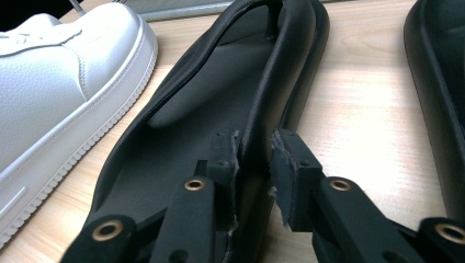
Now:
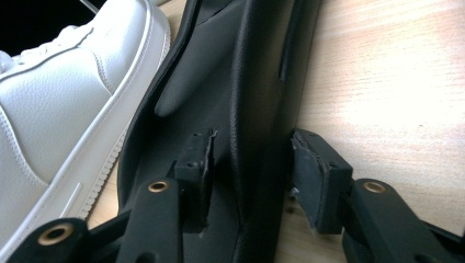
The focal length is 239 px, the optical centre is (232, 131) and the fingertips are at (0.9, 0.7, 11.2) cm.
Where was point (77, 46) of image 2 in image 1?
[61, 44]
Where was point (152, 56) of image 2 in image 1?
[136, 72]
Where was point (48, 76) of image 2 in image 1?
[22, 67]
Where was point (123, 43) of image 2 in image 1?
[110, 53]
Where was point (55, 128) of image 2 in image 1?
[14, 124]
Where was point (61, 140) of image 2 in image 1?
[18, 138]
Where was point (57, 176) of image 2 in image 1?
[1, 176]
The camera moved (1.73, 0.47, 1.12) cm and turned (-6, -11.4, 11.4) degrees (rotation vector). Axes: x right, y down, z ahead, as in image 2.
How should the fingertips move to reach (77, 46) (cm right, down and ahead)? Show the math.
Match in image 1: (61, 44)
Lens distortion: small
Without the rotation = (61, 44) rotated by (6, 11.4, -11.4) degrees = (106, 56)
Disparity in x = 106 - 77 = 29 px
Pixels from centre = 106 - 232 = -126 px
Depth = (focal length * move right - pixels from centre * move ahead) / disparity = (239 * 1.73 - (-126) * 1.12) / 29 = (413.47 - (-141.12)) / 29 = 554.59 / 29 = 19.1 cm
Right of the camera = (x - centre x) * depth / focal length = (77 - 232) * 19.1 / 239 = -12.4 cm
Down from the camera = (y - centre y) * depth / focal length = (46 - 131) * 19.1 / 239 = -6.8 cm
From the fingertips = (right, down, depth) - fingertips = (-12.4, -6.8, 19.1) - (0.9, 0.7, 11.2) = (-13.3, -7.5, 7.9) cm
Between the fingers? no
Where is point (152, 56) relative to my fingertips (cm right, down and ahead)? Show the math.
Match in image 1: (136, 72)
Lens distortion: small
Without the rotation = (136, 72) rotated by (6, 11.4, -11.4) degrees = (174, 64)
Disparity in x = 174 - 152 = 22 px
Pixels from centre = 174 - 232 = -58 px
Depth = (focal length * move right - pixels from centre * move ahead) / disparity = (239 * 1.73 - (-58) * 1.12) / 22 = (413.47 - (-64.96)) / 22 = 478.43 / 22 = 21.7 cm
Right of the camera = (x - centre x) * depth / focal length = (152 - 232) * 21.7 / 239 = -7.3 cm
Down from the camera = (y - centre y) * depth / focal length = (56 - 131) * 21.7 / 239 = -6.8 cm
From the fingertips = (right, down, depth) - fingertips = (-7.3, -6.8, 21.7) - (0.9, 0.7, 11.2) = (-8.2, -7.5, 10.5) cm
Between the fingers? no
